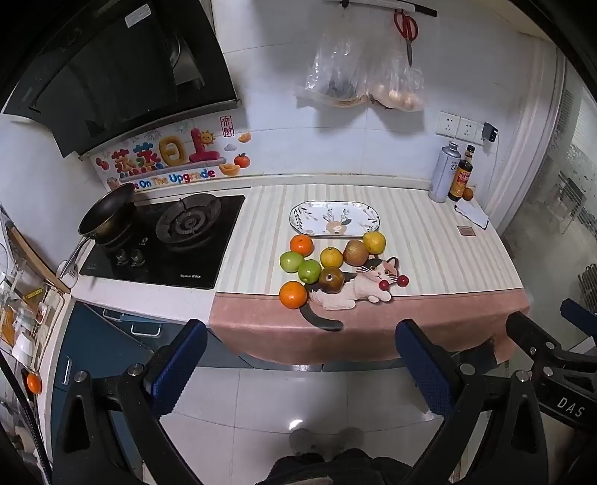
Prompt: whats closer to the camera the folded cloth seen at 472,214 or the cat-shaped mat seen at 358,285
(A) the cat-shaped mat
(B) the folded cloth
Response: (A)

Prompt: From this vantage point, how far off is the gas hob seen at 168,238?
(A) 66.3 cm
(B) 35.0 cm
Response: (A)

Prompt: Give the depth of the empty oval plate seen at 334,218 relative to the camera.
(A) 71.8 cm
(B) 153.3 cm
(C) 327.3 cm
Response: (A)

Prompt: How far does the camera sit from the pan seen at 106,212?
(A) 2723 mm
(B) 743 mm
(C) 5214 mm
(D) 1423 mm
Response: (B)

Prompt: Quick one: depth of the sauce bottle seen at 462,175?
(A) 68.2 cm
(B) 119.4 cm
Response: (A)

